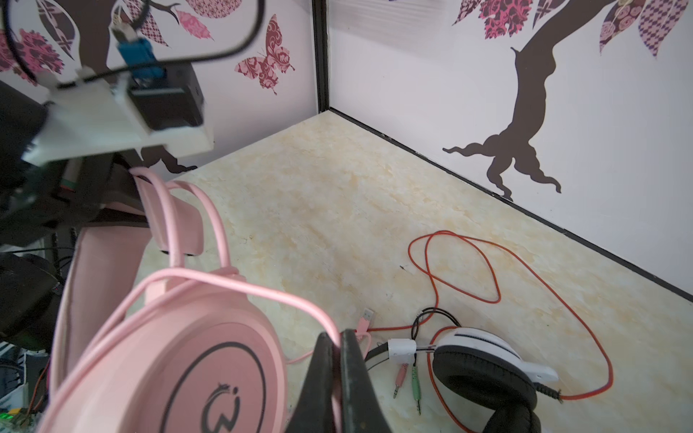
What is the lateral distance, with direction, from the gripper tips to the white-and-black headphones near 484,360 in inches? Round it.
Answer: 6 in right.
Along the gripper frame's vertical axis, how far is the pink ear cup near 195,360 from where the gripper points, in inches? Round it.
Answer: 1 in down.
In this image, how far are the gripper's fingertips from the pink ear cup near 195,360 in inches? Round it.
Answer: 3 in.
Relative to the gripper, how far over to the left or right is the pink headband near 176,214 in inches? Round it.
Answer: 4 in left.
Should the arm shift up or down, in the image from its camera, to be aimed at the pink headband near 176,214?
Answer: Up.
